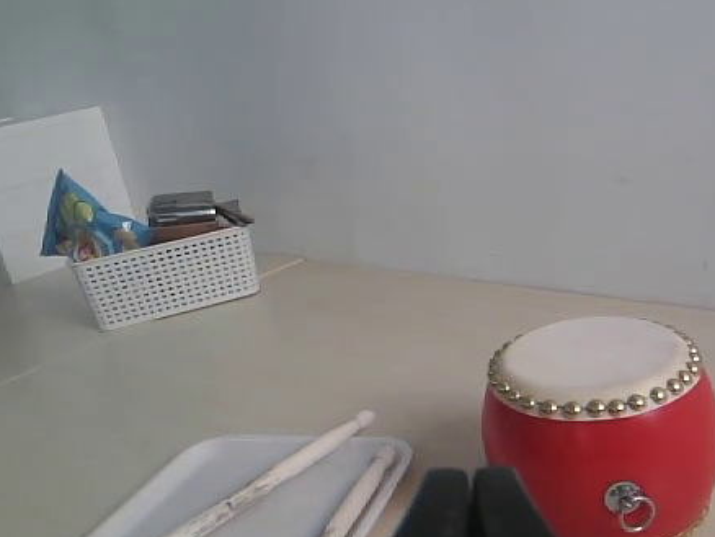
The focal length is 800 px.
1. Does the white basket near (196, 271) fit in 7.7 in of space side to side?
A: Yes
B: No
A: Yes
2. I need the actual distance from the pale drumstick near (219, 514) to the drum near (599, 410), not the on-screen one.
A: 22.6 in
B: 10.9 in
B: 10.9 in
